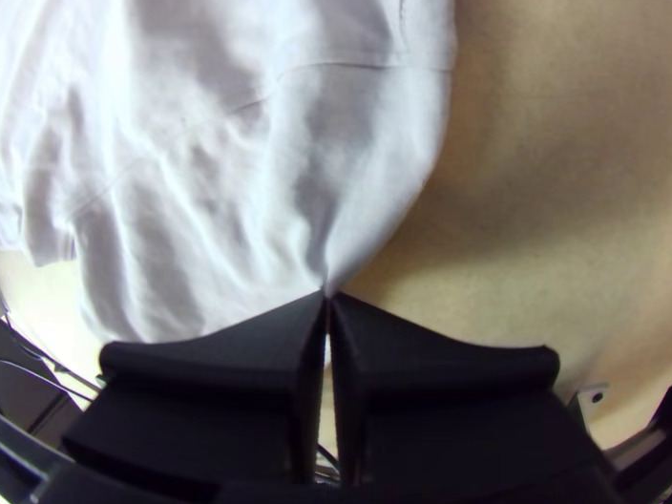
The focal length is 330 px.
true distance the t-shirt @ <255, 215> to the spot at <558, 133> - 10.6 cm
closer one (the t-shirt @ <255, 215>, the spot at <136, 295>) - the t-shirt @ <255, 215>
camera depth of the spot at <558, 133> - 8.1 cm
